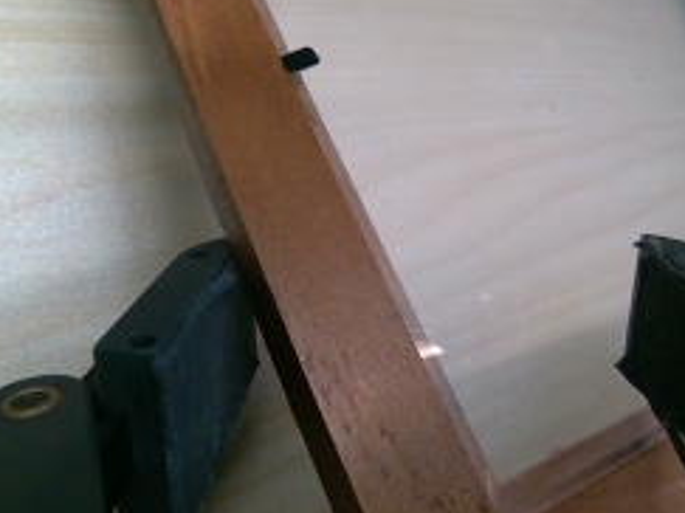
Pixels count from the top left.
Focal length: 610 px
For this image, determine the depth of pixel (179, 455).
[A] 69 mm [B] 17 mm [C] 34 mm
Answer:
A
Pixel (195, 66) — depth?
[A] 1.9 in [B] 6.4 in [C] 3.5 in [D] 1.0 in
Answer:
C
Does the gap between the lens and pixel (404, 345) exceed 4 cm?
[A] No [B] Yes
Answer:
B
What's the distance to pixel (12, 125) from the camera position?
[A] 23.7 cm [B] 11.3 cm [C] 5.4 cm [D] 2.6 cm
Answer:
B
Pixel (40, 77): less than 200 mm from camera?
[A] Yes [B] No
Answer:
A
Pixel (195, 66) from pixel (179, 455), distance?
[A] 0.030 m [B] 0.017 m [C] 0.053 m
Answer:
C
